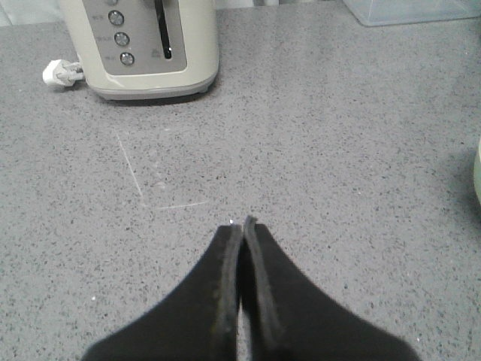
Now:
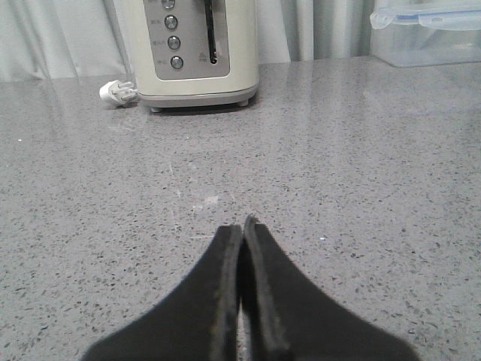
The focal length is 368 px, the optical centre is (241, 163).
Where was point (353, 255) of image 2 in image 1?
hidden
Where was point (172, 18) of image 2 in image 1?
[117, 14]
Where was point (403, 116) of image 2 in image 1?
[362, 115]
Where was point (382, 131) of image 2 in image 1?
[339, 141]
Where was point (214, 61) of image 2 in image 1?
[169, 56]
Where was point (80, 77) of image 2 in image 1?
[14, 27]
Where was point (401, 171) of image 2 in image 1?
[351, 205]
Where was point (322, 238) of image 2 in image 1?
hidden
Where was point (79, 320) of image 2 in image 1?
out of view
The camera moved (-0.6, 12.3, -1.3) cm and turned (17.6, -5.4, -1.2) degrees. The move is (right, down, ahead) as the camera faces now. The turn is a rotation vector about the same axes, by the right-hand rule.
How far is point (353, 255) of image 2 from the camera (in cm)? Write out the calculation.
Same point in image 1: hidden, so can't triangulate
Estimated depth: about 21.1 cm
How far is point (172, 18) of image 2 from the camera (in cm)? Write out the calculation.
Same point in image 1: (117, 14)
Lens distortion: small
With the camera's turn undone = (117, 14) rotated by (-17.6, 5.4, 1.2) degrees = (164, 135)
Disparity in y = 135 - 18 = 117 px
Pixels from centre = 135 - 163 = -28 px
Depth = (focal length * move down - pixels from centre * move ahead) / disparity = (368 * 12.3 - (-28) * (-1.3)) / 117 = (4526.4 - 36.4) / 117 = 4490 / 117 = 38.4 cm
